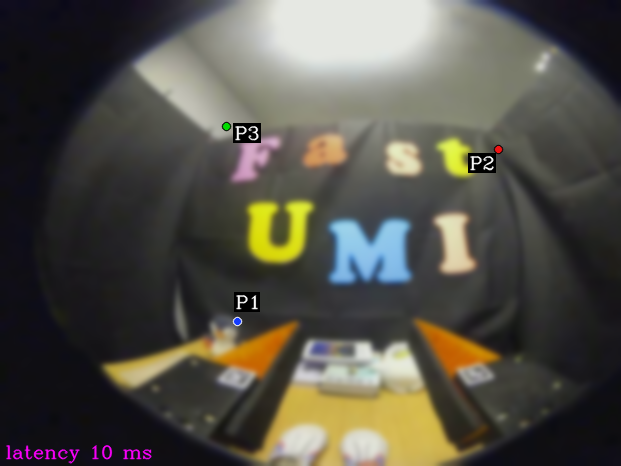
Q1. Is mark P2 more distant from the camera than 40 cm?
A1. Yes

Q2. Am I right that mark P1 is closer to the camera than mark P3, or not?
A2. Yes

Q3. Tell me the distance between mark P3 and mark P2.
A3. ~230.1 cm

